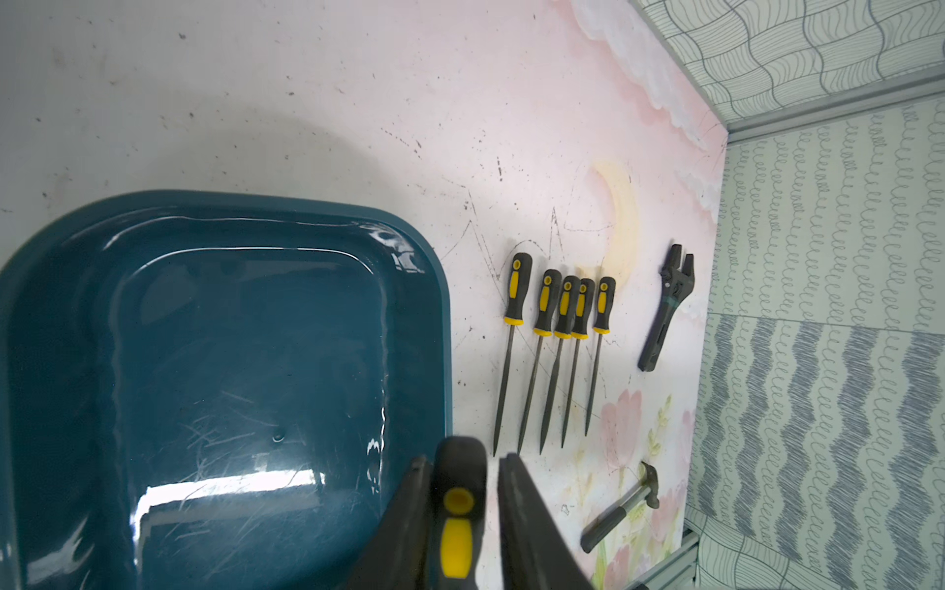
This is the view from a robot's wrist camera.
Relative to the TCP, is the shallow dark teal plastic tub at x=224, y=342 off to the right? No
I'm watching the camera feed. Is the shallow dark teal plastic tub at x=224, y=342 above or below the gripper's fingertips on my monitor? Above
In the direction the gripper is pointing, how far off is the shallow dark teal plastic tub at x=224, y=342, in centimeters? Approximately 8.7 centimeters
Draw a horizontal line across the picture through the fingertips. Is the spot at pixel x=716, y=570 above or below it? Below
